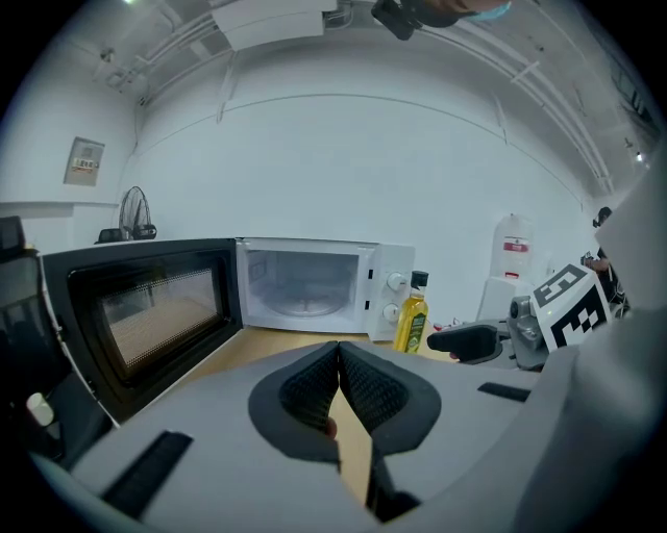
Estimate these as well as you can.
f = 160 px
1. Given point (360,219) and the white microwave near (312,286), return the one farther from the camera.
Point (360,219)
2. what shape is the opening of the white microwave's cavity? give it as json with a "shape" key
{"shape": "rectangular"}
3. So how far is the white microwave near (312,286) from the yellow oil bottle near (411,313)?
Approx. 414 mm
4. In the actual world, point (360,219) is how far from point (242,138)?
Approx. 1084 mm
5. Given point (287,301) and the yellow oil bottle near (411,313), return the one farther from the camera.
Point (287,301)
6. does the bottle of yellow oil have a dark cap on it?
yes, it does
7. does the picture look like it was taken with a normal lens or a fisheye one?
fisheye, with dark corners
